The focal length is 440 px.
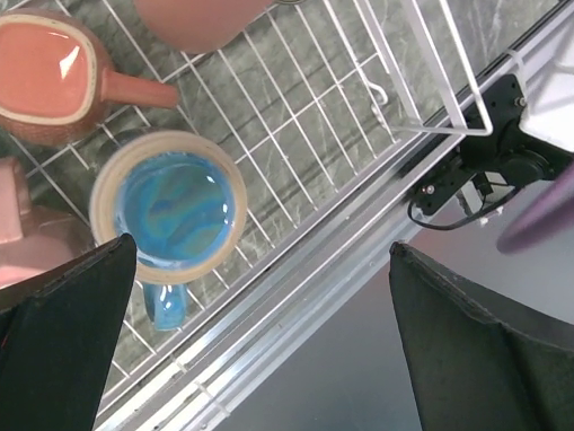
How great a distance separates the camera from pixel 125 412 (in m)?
0.41

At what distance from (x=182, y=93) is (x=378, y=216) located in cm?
24.7

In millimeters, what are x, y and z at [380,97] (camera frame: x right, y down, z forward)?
(98, -124, 462)

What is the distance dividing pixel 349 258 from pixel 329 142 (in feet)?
0.42

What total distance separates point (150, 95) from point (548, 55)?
53.6 centimetres

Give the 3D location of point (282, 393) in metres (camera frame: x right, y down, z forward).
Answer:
(-0.005, 0.189, 0.478)

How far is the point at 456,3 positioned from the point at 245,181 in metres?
0.31

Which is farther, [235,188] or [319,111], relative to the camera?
[319,111]

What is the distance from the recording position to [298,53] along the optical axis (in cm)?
41.3

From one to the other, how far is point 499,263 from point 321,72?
1.175 feet

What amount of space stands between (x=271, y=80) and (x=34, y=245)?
0.26m

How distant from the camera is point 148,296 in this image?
0.26 m

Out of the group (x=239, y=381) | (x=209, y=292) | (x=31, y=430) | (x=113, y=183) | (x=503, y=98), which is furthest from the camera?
(x=503, y=98)

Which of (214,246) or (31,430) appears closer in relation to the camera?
(31,430)

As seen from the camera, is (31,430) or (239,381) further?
(239,381)

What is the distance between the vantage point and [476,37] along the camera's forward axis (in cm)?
50.5

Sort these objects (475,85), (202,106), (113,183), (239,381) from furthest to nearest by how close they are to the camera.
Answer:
1. (239,381)
2. (202,106)
3. (475,85)
4. (113,183)

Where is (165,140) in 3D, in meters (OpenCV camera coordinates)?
(-0.062, -0.038, 0.224)

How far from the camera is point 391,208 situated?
49.6 centimetres

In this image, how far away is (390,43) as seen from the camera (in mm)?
456

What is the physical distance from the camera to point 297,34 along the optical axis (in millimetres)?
408

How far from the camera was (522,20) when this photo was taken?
53.2 cm

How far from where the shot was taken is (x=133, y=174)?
0.22 meters
